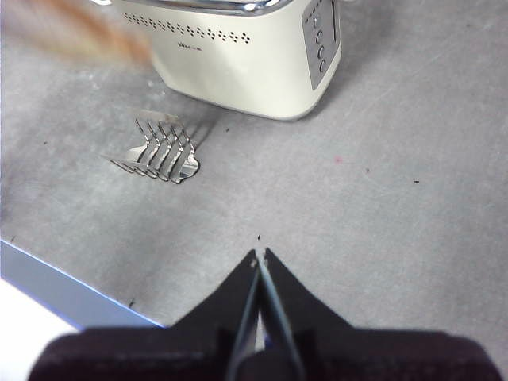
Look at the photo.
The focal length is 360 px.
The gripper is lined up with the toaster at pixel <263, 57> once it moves 0.3 cm to the right and 6.5 cm up.
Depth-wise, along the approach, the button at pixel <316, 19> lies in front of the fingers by 30.0 cm.
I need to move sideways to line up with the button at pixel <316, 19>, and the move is 5.7 cm to the right.
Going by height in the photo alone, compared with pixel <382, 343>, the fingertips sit higher.
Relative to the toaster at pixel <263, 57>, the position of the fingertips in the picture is lower.
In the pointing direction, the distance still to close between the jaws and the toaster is 28.8 cm.
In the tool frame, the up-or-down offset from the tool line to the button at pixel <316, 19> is 10.1 cm up.
